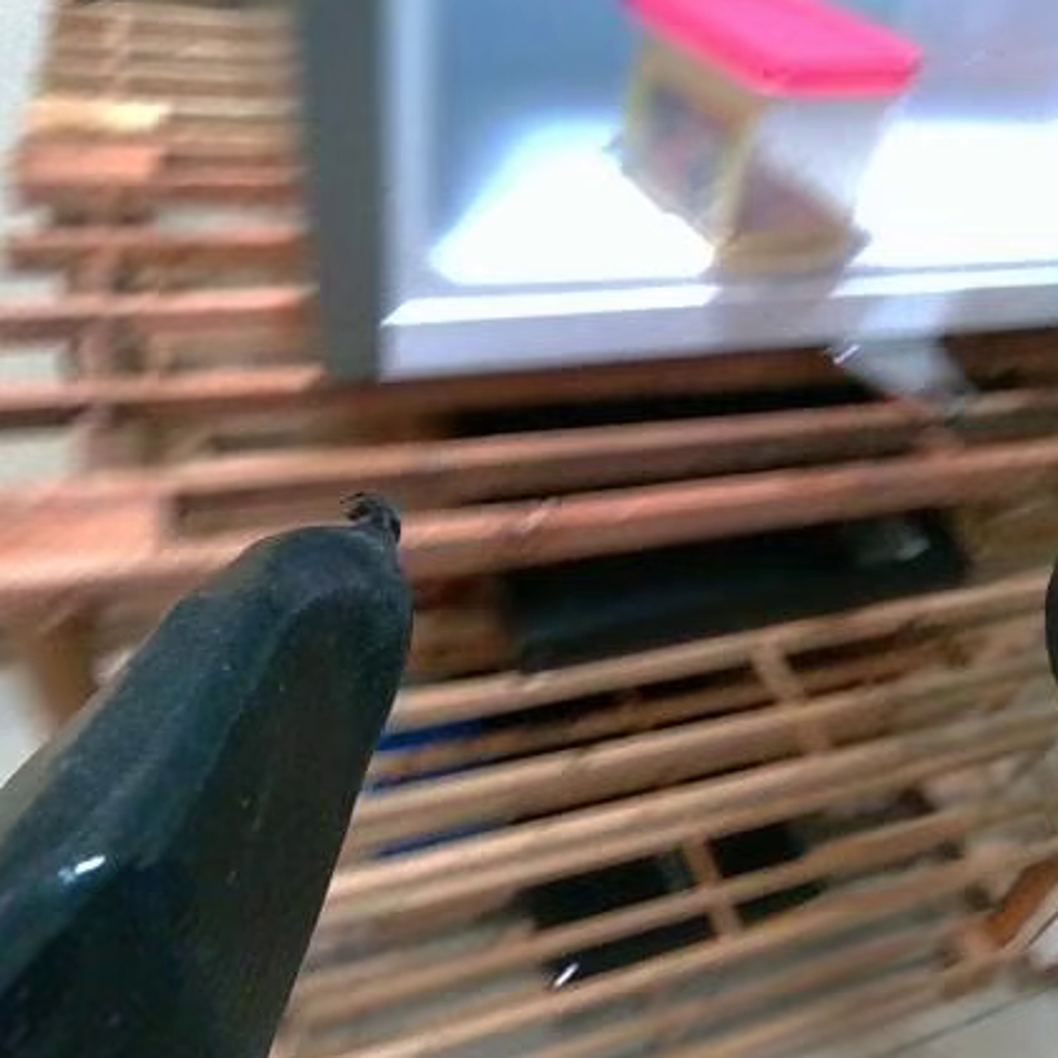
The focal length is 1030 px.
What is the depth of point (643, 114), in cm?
35.6
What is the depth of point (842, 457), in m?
0.361
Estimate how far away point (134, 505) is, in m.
0.256
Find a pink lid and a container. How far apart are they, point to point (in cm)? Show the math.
Pink lid: at (779, 39), depth: about 32.0 cm
Container: at (762, 96), depth: about 31.5 cm
Offset across the image: about 2.1 cm
Depth offset = 32.0 - 31.5 = 0.5 cm
Straight-line distance = sqrt(offset across the image^2 + depth offset^2) = sqrt(2.1^2 + 0.5^2) = 2.2 cm
